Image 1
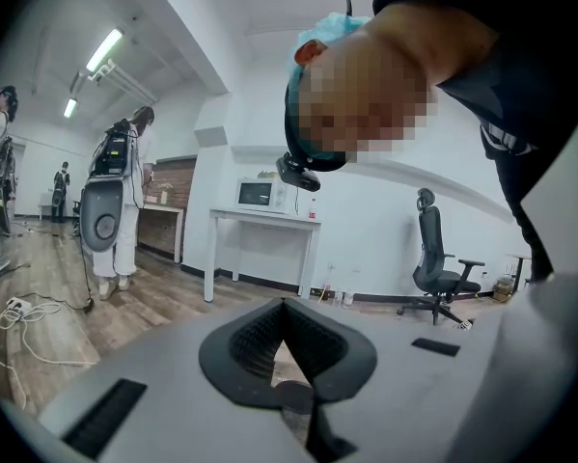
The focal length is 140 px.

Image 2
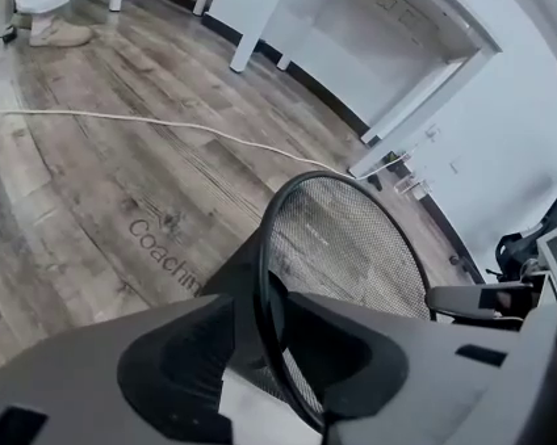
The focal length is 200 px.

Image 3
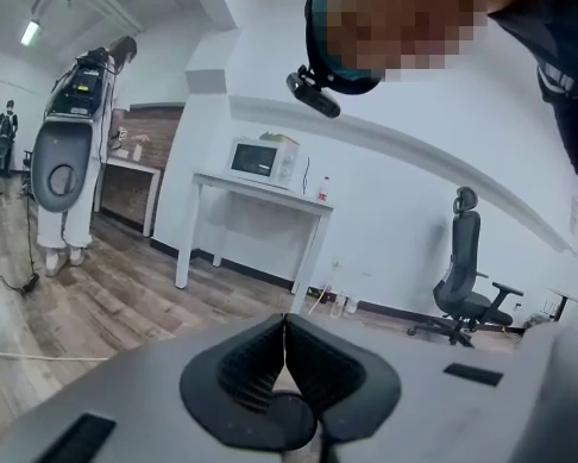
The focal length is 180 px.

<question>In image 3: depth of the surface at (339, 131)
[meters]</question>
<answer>1.36</answer>
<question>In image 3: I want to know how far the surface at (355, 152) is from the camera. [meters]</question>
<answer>1.36</answer>
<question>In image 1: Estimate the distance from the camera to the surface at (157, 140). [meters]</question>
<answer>1.62</answer>
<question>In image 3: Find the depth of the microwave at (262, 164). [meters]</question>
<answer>0.97</answer>
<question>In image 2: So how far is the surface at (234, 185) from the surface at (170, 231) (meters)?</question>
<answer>0.20</answer>
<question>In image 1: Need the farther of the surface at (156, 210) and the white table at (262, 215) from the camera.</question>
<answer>surface at (156, 210)</answer>
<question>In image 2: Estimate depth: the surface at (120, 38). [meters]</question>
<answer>0.48</answer>
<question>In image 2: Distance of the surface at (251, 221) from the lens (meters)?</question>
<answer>0.46</answer>
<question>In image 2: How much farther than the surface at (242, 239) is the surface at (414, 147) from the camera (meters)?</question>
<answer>0.69</answer>
